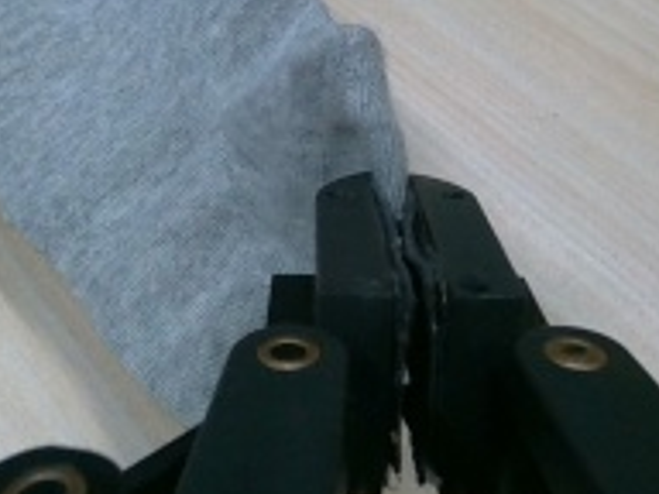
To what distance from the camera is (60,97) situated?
165 mm

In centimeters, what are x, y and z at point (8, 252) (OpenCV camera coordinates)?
(-7.6, 0.1, 17.7)

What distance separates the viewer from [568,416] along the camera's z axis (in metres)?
0.063

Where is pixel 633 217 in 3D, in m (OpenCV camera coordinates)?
(0.069, -0.007, 0.169)

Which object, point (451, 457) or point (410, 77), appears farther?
point (410, 77)

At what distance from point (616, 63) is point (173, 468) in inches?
6.41

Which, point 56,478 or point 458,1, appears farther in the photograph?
point 458,1

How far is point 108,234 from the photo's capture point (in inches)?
6.18

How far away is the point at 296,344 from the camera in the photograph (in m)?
0.069

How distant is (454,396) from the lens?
76 mm

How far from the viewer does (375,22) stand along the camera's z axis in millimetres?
198

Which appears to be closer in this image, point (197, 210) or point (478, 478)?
point (478, 478)

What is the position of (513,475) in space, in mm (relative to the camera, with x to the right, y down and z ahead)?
(18, 22, 74)

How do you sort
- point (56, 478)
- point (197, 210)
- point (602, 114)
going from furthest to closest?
point (602, 114)
point (197, 210)
point (56, 478)

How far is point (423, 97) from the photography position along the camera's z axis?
18.7 cm

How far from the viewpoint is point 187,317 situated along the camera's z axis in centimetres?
13.3

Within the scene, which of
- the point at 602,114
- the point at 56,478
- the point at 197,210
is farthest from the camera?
the point at 602,114

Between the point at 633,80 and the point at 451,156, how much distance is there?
0.051m

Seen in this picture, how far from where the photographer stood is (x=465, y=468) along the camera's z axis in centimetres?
7.8

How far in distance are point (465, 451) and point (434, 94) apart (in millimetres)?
125

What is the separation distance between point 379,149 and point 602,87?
0.109 m

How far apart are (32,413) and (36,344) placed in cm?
1.5

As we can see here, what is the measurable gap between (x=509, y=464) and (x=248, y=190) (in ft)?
0.263
